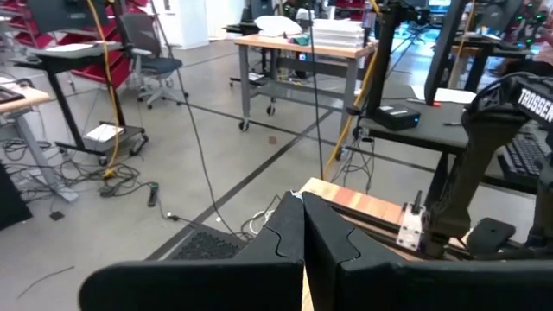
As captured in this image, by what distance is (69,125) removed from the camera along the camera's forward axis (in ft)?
7.817

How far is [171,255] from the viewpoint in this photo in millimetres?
1044

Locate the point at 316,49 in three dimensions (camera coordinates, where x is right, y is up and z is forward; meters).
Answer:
(0.305, 0.878, 2.253)

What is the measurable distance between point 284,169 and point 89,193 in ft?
5.459

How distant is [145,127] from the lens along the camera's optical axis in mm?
3396

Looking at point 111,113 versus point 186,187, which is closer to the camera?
point 186,187

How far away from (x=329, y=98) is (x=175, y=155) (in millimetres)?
1982

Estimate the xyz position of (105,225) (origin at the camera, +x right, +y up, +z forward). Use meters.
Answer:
(-1.236, -0.475, 1.982)

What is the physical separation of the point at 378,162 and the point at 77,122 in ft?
11.341

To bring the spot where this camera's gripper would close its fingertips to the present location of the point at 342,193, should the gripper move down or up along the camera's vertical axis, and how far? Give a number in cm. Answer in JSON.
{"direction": "down", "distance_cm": 9.8}

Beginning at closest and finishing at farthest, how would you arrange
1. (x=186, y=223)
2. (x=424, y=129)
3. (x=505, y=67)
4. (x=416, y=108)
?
(x=424, y=129) → (x=416, y=108) → (x=186, y=223) → (x=505, y=67)

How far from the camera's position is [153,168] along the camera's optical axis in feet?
8.688

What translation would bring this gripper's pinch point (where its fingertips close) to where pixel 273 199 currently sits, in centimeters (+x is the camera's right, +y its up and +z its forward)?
(-5.4, -31.5, 214.6)

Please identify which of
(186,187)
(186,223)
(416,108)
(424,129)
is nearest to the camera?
(424,129)

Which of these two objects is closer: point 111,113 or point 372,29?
point 372,29

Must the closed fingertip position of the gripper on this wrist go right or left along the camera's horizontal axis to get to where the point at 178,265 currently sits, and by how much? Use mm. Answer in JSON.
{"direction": "left", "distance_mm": 23}

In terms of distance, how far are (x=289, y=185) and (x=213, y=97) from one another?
8.231 ft

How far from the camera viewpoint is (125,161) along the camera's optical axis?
2.718 meters

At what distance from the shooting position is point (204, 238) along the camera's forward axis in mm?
1119

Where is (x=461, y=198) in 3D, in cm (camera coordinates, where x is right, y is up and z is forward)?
(38.5, -8.4, 58.4)

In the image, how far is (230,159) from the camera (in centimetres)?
280.9

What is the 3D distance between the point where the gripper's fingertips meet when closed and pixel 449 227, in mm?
654

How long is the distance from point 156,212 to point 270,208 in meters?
0.867

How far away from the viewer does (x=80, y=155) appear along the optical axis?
108.10 inches

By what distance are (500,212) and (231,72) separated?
15.205 ft

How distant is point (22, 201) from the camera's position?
6.281 feet

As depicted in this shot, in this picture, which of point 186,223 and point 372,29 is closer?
point 186,223
